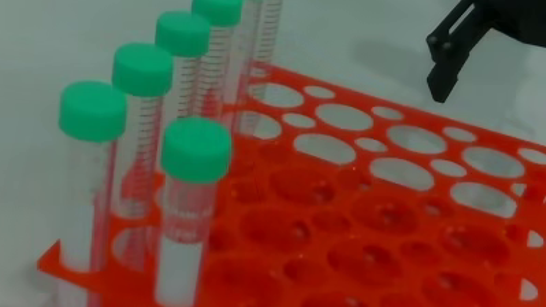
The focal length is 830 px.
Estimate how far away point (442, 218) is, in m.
0.346
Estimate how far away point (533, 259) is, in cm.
32.6
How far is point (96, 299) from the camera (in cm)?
29.9
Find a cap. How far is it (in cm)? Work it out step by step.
Position in the image: (92, 104)
Edge pixels: (61, 109), (125, 114)
Size in the image = √((125 - 61)² + (114 - 109)²) = 64 px
Actual size ≈ 1.9 cm
Depth = focal length × actual size / size in the image = 830 × 1.9 / 64 = 24.6 cm
